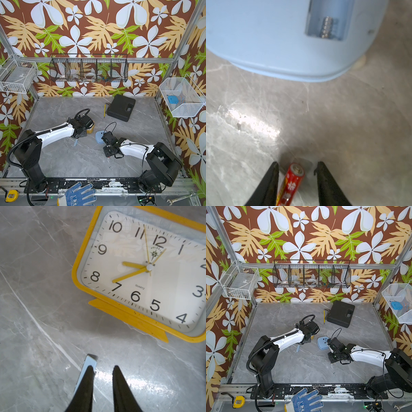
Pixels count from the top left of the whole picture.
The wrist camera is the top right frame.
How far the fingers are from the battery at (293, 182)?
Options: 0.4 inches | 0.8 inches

0.4 inches

